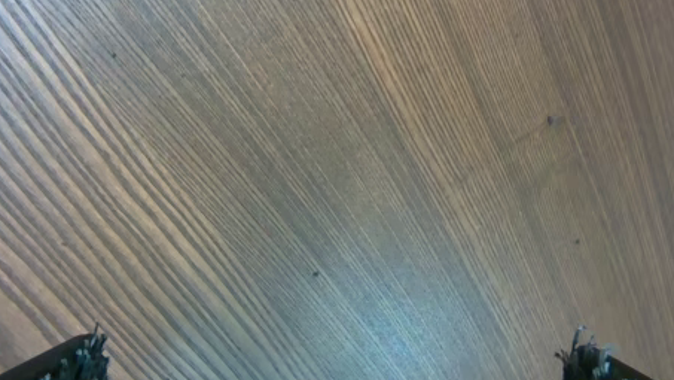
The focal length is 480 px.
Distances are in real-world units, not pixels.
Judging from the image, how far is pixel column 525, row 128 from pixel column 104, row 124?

24.5 cm.

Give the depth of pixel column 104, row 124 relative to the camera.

23.7 cm.

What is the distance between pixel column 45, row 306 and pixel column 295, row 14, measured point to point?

20.4 cm.

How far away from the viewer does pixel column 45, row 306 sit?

25.9 cm.

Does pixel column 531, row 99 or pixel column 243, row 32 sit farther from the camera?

Pixel column 531, row 99.

